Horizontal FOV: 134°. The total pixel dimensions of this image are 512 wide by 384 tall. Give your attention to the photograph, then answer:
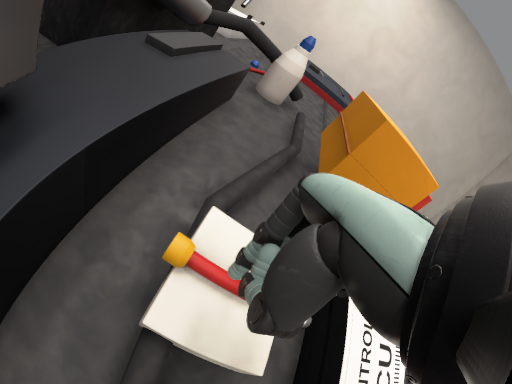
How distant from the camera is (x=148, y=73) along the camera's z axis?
10.85 inches

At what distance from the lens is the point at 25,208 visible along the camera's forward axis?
0.107m

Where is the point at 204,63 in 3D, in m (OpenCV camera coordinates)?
(-0.109, -0.272, 0.401)

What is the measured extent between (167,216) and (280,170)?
31.6 cm

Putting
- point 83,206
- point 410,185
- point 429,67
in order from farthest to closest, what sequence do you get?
point 429,67 > point 410,185 > point 83,206

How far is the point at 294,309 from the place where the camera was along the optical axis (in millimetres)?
76

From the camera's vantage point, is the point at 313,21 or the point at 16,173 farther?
the point at 313,21

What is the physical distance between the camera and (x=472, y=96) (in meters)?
1.735

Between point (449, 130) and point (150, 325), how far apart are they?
361.0 cm

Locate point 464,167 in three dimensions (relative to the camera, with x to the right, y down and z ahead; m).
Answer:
(3.295, -0.387, 2.336)

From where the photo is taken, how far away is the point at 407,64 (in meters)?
1.930

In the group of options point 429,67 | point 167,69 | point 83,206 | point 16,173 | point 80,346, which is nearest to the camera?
point 16,173

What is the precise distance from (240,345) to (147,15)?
765 millimetres

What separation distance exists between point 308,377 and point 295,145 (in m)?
0.529

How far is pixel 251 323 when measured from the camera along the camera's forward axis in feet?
0.291

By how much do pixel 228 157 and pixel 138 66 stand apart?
0.257 meters

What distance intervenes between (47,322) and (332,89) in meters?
1.777

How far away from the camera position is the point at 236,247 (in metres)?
0.248

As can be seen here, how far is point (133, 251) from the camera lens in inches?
9.60

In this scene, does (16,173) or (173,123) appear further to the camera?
(173,123)

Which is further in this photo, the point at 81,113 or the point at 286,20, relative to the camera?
the point at 286,20

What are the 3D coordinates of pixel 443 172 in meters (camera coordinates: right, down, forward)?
(2.929, -0.305, 2.538)

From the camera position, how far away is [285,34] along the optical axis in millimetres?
2204
